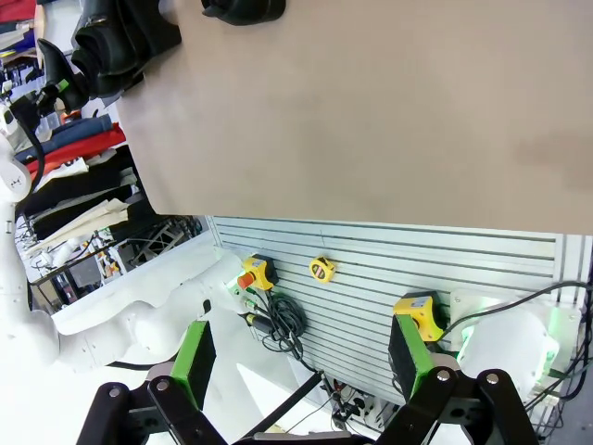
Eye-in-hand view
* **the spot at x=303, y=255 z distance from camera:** 82 cm
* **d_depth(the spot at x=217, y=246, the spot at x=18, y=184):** 57 cm
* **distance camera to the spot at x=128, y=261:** 325 cm
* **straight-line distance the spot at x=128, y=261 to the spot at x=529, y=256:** 355 cm
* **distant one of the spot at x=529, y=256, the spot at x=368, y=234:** the spot at x=368, y=234
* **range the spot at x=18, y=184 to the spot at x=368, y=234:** 78 cm
